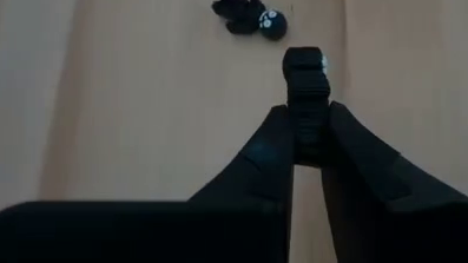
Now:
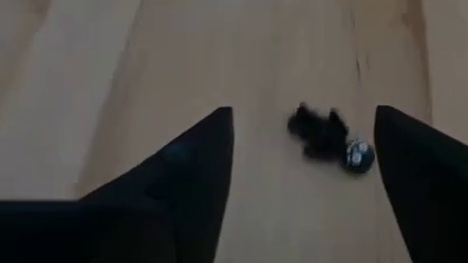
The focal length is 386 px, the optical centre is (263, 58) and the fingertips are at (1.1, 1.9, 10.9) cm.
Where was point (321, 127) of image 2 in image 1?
[239, 5]
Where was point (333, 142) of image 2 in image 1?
[249, 14]
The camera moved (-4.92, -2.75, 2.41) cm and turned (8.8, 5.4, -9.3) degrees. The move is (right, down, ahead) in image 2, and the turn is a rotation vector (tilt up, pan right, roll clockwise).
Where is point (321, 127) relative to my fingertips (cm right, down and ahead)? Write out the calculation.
Same point in image 1: (239, 5)
Lens distortion: small
Without the rotation = (239, 5) rotated by (-8.8, -5.4, 9.3) degrees = (207, 58)
Parallax in x = 207 - 321 = -114 px
Pixels from centre = 207 - 263 = -56 px
Depth = (focal length × move right - pixels from centre × move ahead) / parallax = (386 × (-4.92) - (-56) × 2.41) / (-114) = (-1899.12 - (-134.96)) / (-114) = -1764.16 / (-114) = 15.5 cm
Right of the camera = (x - centre x) × depth / focal length = (321 - 263) × 15.5 / 386 = 2.3 cm
Down from the camera = (y - centre y) × depth / focal length = (127 - 58) × 15.5 / 386 = 2.8 cm
From the fingertips = (right, down, depth) - fingertips = (2.3, 2.8, 15.5) - (1.1, 1.9, 10.9) = (1.2, 0.9, 4.6) cm
Would closing now pinch that exact spot? no
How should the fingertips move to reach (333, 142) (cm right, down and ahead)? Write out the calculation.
Same point in image 1: (249, 14)
Lens distortion: small
Without the rotation = (249, 14) rotated by (-8.8, -5.4, 9.3) degrees = (215, 69)
Parallax in x = 215 - 333 = -118 px
Pixels from centre = 215 - 263 = -48 px
Depth = (focal length × move right - pixels from centre × move ahead) / parallax = (386 × (-4.92) - (-48) × 2.41) / (-118) = (-1899.12 - (-115.68)) / (-118) = -1783.44 / (-118) = 15.1 cm
Right of the camera = (x - centre x) × depth / focal length = (333 - 263) × 15.1 / 386 = 2.7 cm
Down from the camera = (y - centre y) × depth / focal length = (142 - 58) × 15.1 / 386 = 3.3 cm
From the fingertips = (right, down, depth) - fingertips = (2.7, 3.3, 15.1) - (1.1, 1.9, 10.9) = (1.6, 1.4, 4.2) cm
Would closing now pinch that exact spot? no
